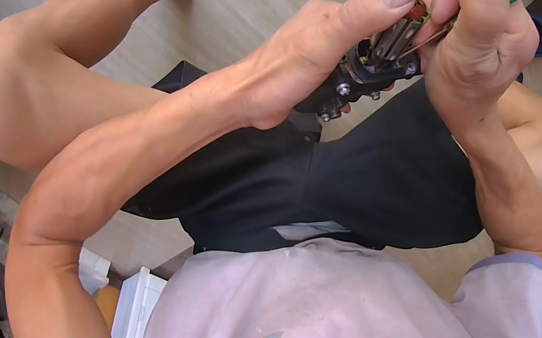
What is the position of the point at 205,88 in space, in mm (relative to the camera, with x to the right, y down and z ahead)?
(-42, -51, 180)

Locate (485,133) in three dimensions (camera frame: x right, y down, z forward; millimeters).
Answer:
(148, -22, 164)

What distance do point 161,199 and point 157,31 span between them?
0.39 meters

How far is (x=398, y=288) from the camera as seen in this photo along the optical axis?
0.810ft

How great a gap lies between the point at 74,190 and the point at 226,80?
0.14 m

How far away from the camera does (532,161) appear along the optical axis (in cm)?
24.6

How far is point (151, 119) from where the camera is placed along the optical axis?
188 mm

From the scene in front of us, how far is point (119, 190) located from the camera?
20.3cm

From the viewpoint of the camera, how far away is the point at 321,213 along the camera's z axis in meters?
0.37

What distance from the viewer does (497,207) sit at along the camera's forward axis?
226 millimetres

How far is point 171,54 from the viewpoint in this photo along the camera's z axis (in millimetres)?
583

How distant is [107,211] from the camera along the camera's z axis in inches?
8.28

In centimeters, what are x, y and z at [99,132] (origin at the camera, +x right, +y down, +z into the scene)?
(-12.7, -2.5, 19.1)

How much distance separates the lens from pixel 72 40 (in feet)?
0.75
